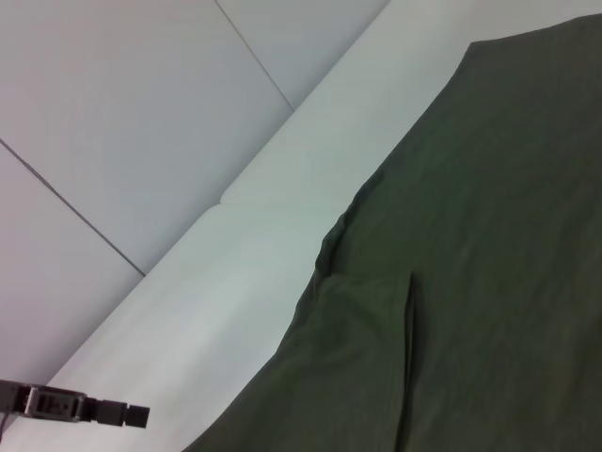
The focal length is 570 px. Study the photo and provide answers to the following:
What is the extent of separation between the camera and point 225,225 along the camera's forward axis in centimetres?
82.2

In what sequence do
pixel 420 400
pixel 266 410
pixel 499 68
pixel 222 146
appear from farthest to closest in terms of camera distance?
pixel 222 146 → pixel 499 68 → pixel 266 410 → pixel 420 400

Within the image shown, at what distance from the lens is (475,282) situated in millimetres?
448

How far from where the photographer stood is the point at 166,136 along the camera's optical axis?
2.876 ft

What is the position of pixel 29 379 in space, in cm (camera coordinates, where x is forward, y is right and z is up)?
(80.0, -38.5, -21.0)

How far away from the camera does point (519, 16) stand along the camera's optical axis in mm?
740

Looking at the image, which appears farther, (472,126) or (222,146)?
(222,146)

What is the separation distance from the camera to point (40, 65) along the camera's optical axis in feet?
2.50

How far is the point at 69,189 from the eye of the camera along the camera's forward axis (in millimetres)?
802

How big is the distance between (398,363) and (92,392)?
43.2 cm

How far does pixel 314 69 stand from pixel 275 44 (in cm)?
9.3

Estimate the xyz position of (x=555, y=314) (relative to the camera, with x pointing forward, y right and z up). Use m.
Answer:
(0.385, 0.166, -0.058)

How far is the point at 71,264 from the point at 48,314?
0.251ft

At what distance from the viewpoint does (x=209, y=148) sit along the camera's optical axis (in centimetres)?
92.4

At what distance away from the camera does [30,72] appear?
0.76 metres

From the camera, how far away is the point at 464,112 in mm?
647

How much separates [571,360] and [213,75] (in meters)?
0.72

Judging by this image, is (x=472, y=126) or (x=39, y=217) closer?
(x=472, y=126)

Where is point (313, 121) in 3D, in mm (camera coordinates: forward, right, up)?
(911, 11, 171)

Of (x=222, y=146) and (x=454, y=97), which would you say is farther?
(x=222, y=146)

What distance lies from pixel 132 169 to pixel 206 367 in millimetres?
383

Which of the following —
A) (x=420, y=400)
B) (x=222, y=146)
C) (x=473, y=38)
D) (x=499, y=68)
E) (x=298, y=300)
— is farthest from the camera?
(x=222, y=146)

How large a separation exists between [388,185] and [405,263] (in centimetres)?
14.2
